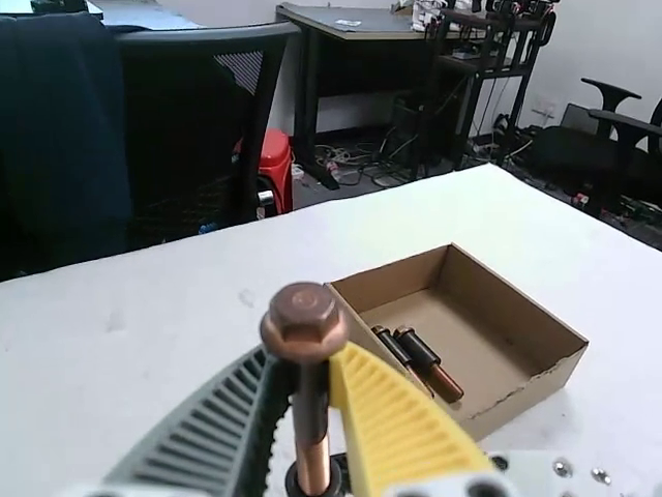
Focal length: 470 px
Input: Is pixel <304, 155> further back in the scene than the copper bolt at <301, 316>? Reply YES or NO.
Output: YES.
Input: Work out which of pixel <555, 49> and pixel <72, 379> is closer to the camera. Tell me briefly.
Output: pixel <72, 379>
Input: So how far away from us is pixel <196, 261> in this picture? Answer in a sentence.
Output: That's 489 millimeters.
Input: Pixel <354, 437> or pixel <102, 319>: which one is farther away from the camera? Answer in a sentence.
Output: Pixel <102, 319> is more distant.
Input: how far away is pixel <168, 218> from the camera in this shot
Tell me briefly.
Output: Around 769 millimeters.
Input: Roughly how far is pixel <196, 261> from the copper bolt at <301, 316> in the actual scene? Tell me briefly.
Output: About 405 millimeters.
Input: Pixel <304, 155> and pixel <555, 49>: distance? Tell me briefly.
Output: Roughly 1451 millimeters.
